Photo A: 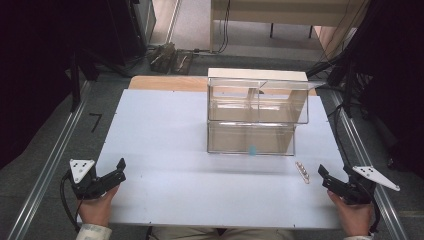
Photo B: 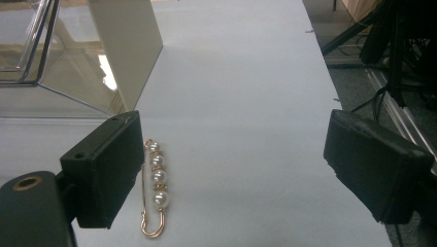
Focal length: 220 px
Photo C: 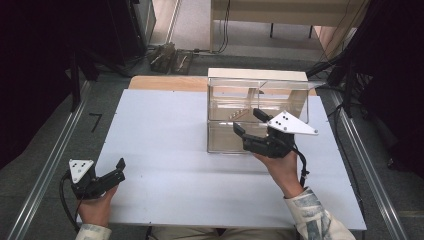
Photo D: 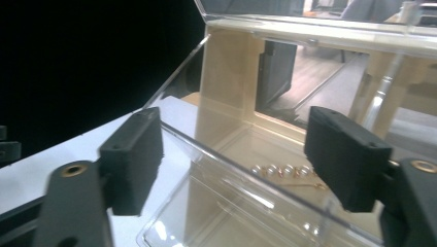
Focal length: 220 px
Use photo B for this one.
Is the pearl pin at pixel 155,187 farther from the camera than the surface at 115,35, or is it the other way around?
That would be the surface at 115,35.
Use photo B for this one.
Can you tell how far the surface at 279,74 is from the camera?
0.234 metres or so.
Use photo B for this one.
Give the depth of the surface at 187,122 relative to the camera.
The camera is 0.201 metres from the surface at 187,122.
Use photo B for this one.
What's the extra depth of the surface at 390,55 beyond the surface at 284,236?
Estimated 0.837 metres.
